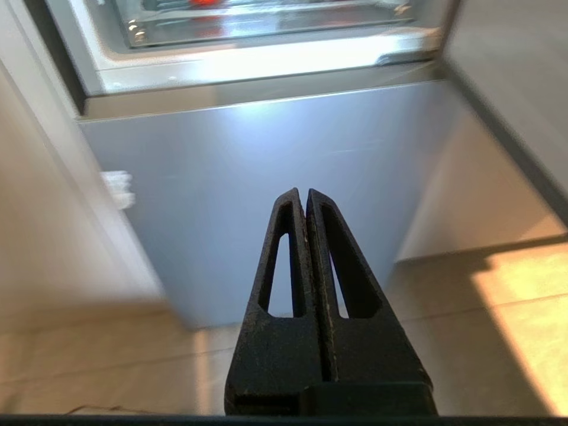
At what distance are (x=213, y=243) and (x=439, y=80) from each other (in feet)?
1.74

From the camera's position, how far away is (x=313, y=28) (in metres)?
0.62

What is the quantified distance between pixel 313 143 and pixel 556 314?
3.537 ft

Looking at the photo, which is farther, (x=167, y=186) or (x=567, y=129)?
(x=167, y=186)

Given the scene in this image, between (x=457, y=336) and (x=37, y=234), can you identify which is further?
(x=457, y=336)

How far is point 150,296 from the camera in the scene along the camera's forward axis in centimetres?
110.0

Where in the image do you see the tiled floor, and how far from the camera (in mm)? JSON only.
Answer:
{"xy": [542, 331], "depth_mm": 1186}

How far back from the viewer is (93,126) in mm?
557

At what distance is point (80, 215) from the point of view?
80.5 cm

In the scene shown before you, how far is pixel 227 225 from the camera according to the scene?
0.79 metres

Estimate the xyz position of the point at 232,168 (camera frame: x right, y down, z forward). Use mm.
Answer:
(-93, -78, 674)

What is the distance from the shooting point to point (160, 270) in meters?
0.87

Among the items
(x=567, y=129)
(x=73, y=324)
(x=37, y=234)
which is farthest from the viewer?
(x=73, y=324)

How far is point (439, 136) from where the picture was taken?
2.377 feet

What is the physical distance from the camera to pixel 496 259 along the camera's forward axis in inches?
53.53

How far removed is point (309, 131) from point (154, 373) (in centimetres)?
85.9

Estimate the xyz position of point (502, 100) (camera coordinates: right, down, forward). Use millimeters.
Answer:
(266, -138, 475)

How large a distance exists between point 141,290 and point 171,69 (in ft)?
2.29
